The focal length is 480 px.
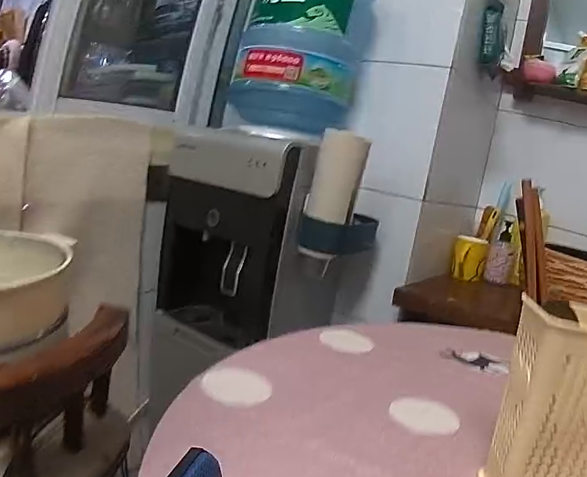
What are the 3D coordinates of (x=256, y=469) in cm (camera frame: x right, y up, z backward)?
(-3.3, -16.4, -32.0)

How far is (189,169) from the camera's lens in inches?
38.53

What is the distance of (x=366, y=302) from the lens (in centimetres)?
107.5

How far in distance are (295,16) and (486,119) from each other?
24.00 inches

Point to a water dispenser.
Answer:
[249,226]

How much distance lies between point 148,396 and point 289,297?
0.47m

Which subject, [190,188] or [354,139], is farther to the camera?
[190,188]

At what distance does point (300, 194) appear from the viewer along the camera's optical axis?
0.90m

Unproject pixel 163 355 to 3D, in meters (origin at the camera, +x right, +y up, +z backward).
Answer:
(-0.307, -0.254, -1.057)

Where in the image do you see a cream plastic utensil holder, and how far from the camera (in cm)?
(585, 406), 25.2 cm

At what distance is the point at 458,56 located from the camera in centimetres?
95.6

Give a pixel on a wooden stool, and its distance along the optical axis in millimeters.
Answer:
(46, 390), 383 millimeters

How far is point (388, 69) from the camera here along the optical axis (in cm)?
102.7

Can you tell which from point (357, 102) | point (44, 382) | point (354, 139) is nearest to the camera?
point (44, 382)

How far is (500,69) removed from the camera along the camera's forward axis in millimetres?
1022

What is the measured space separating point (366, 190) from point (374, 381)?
0.63 m

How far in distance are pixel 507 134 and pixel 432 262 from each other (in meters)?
0.47

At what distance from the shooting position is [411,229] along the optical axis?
1.00m

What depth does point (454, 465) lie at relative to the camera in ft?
1.13

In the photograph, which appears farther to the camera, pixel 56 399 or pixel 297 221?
pixel 297 221
